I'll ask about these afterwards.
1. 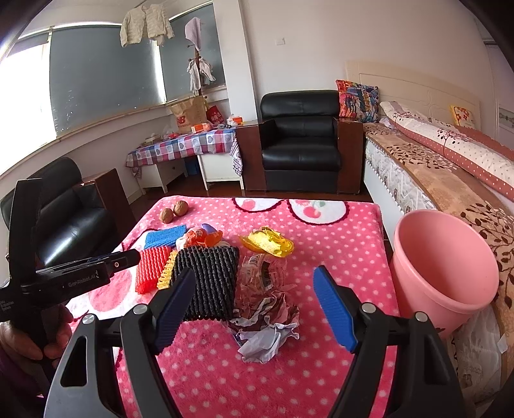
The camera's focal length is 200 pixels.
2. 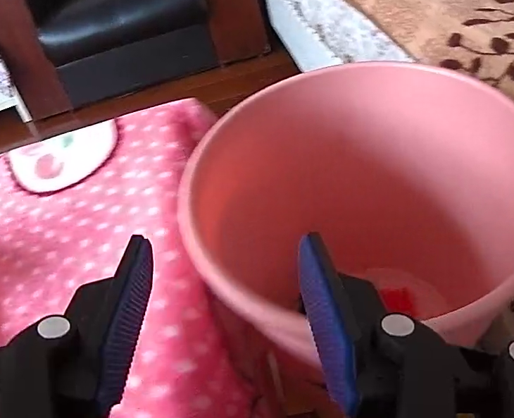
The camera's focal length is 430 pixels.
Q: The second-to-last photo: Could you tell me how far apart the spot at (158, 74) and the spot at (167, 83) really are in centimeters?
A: 20
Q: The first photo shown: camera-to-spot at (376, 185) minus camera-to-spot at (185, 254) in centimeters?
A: 77
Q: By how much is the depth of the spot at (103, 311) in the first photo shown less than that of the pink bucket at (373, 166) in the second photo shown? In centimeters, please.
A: 14
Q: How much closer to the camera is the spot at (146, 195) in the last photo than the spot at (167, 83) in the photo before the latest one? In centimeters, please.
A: 164
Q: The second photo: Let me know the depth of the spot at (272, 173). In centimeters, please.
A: 32
